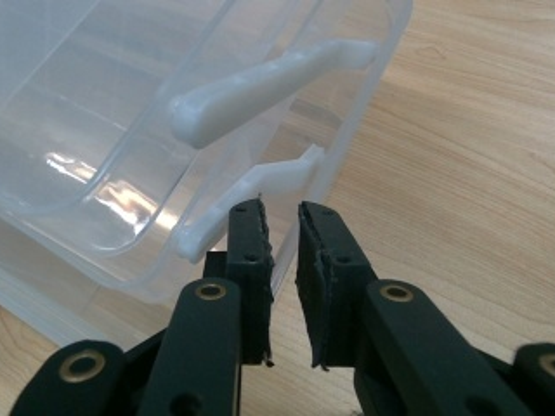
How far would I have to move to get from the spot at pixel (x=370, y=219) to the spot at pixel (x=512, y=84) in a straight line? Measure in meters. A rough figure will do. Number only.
0.14
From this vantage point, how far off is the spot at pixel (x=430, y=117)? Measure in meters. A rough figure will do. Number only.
0.25
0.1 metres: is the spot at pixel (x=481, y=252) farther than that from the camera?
Yes.
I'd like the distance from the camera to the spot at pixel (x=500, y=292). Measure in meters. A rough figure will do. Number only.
0.20
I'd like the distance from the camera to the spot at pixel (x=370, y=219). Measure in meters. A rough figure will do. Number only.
0.22
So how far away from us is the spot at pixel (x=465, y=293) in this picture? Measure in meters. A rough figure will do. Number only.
0.20
